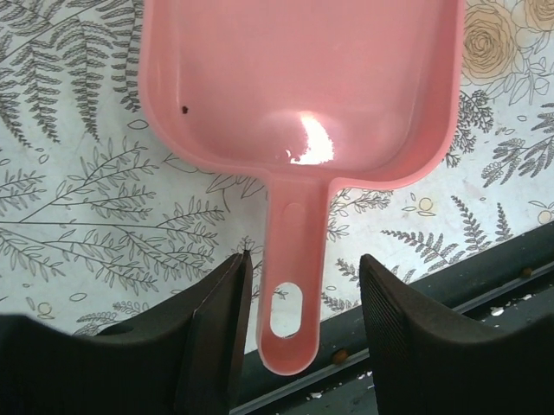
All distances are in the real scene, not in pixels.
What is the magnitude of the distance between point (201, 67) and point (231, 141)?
0.120ft

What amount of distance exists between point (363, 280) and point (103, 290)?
134 millimetres

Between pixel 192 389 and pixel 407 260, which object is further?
pixel 407 260

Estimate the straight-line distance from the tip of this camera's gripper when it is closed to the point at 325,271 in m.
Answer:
0.051

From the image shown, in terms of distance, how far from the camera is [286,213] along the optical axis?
0.154 meters

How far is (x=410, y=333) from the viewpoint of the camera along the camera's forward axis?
0.069 m

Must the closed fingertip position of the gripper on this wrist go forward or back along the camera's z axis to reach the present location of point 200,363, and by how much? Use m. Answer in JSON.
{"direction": "back", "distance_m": 0.069}

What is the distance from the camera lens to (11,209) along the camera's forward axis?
185 millimetres

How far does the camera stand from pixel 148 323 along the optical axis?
0.078 meters

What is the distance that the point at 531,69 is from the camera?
0.622 ft

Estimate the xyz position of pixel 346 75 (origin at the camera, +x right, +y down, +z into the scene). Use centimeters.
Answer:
(3.5, -6.6, 18.3)

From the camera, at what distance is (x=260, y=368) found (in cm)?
20.1

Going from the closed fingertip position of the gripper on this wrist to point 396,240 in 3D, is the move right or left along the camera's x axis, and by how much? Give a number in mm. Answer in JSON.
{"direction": "right", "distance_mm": 53}

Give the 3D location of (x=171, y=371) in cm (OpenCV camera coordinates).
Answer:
(-1.8, 2.8, 6.5)

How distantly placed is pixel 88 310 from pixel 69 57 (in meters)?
0.121

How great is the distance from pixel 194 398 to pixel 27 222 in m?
0.152

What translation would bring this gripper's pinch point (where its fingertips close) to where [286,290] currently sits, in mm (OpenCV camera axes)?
(-6, 23, 47)

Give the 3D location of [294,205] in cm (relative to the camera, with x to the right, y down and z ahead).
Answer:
(0.8, -0.1, 15.4)

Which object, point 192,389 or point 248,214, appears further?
point 248,214

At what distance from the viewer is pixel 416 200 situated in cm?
19.4

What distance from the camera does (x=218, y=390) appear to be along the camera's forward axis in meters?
0.096

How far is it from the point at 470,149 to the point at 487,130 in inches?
0.56

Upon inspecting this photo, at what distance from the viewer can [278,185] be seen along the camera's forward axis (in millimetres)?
154

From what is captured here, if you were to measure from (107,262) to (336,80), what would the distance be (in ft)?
0.473

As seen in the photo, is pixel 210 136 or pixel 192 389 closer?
pixel 192 389
